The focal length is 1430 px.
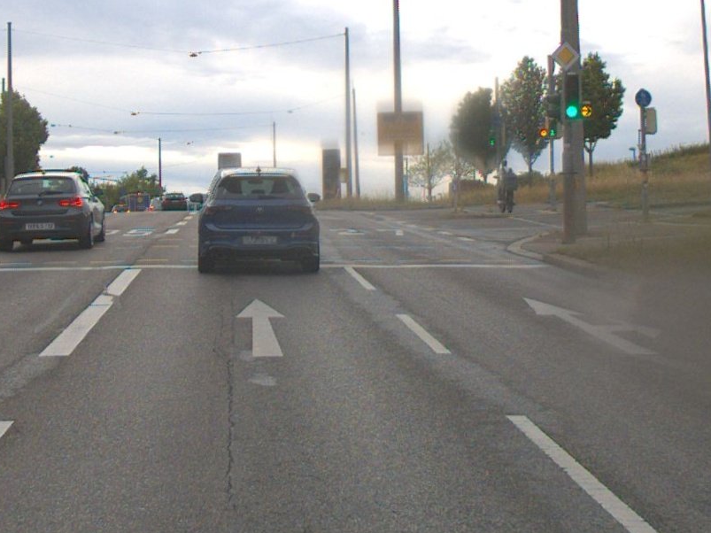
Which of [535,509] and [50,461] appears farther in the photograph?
[50,461]

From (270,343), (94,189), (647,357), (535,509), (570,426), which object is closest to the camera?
(535,509)

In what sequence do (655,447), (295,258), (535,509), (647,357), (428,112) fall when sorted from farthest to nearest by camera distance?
(428,112) > (295,258) > (647,357) > (655,447) > (535,509)

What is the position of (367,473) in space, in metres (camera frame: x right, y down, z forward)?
(0.05, 0.98, 7.28)

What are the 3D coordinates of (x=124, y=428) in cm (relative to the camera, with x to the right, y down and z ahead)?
(-135, 90, 832)

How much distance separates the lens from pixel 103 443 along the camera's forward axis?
791 centimetres

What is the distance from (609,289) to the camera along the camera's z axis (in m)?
18.3

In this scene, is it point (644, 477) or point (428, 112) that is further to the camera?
point (428, 112)

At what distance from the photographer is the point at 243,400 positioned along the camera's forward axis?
9.32 meters

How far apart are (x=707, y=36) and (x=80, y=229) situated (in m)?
27.8

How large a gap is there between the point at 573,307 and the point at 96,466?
29.6 feet

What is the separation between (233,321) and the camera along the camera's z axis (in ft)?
46.3

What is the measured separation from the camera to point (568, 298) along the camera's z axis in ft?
54.7

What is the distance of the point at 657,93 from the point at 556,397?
27270 millimetres

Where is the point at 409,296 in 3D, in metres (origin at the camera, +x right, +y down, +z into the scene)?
(0.63, 0.32, 16.94)

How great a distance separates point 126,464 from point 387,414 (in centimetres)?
207

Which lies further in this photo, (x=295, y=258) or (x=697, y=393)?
(x=295, y=258)

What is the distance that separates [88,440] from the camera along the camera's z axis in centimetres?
800

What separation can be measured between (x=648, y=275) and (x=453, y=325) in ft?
18.6

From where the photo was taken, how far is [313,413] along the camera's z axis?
898 centimetres

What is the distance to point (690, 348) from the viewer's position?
12.1 m

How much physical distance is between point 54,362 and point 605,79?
54971mm

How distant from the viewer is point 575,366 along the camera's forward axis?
36.7 ft
